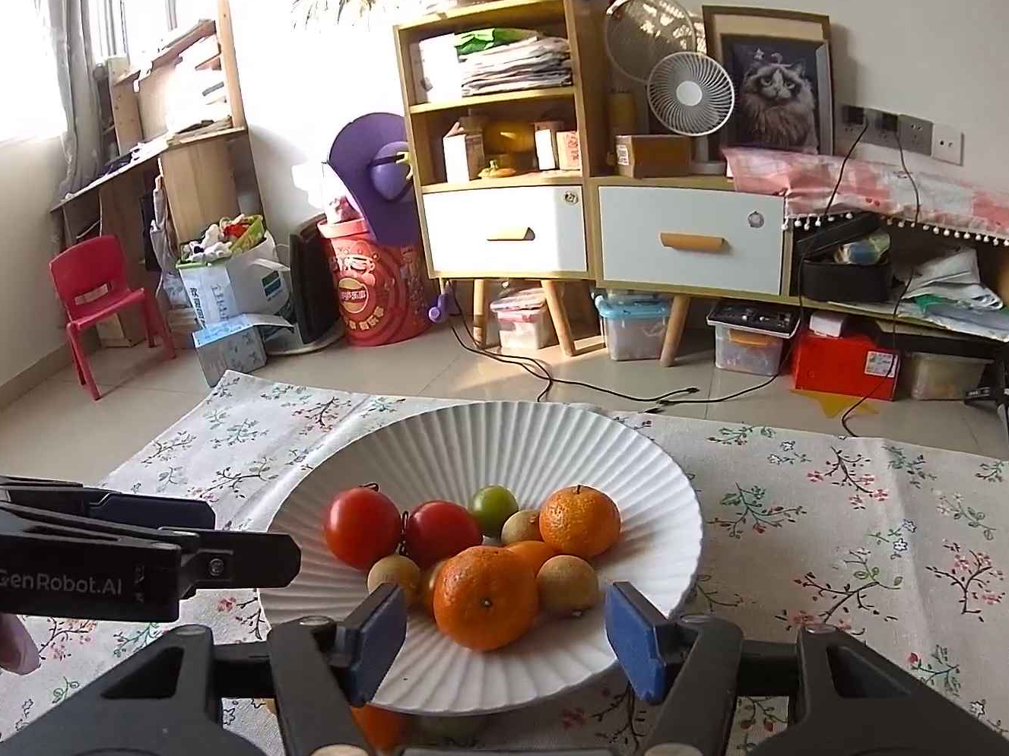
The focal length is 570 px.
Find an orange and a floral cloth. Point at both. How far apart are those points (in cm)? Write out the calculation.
Orange: pixel (486, 596), depth ≈ 20.8 cm
Floral cloth: pixel (972, 569), depth ≈ 22.7 cm
Gap in the image plane ≈ 26.3 cm
Depth gap = 22.7 − 20.8 = 1.9 cm
Straight-line distance = √(gap in the image plane² + depth gap²) = √(26.3² + 1.9²) = 26.4 cm
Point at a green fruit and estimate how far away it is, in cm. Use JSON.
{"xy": [494, 504], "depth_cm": 28.8}
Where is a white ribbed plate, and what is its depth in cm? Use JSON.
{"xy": [532, 449], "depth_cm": 32.5}
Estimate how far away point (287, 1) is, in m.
1.156
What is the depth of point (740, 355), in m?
1.089
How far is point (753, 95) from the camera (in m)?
0.942
